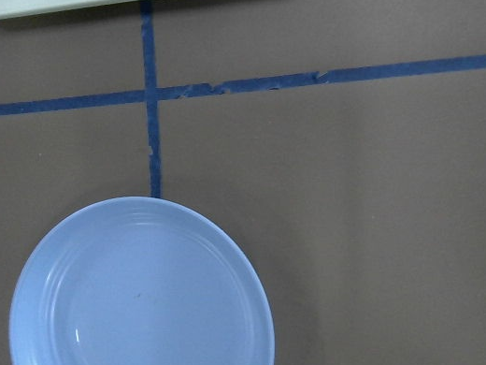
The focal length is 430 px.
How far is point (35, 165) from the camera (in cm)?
35.9
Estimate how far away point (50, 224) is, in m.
0.354
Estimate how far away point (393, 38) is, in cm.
31.5
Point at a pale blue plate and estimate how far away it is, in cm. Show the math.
Pixel: (139, 309)
Endpoints: (12, 302), (266, 302)
Span in the image = 266 − 12 = 254 px
True span ≈ 19.4 cm
Distance = focal length × true span ÷ span in the image = 430 × 19.4 ÷ 254 = 32.8 cm
